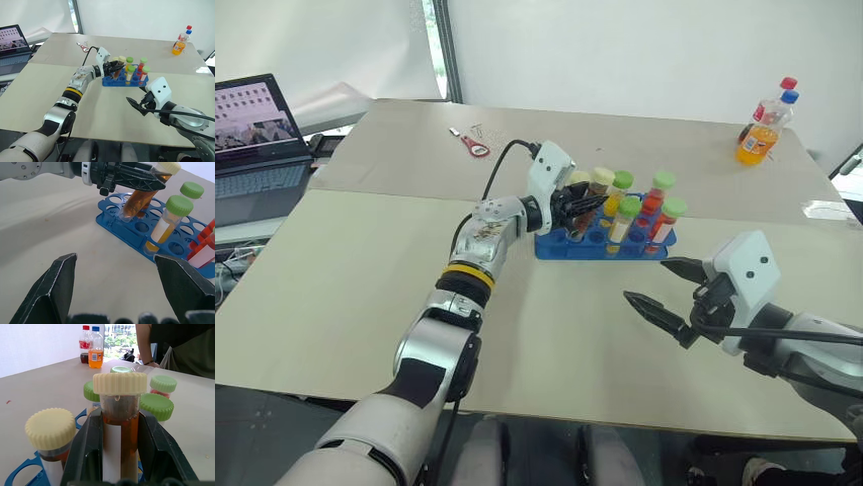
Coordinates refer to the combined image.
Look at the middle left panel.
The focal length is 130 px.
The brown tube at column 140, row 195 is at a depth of 9.1 inches.
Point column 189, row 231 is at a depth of 11.0 inches.
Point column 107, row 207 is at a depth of 10.7 inches.
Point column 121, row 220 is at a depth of 10.1 inches.
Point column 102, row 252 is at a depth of 9.9 inches.
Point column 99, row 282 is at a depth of 8.3 inches.
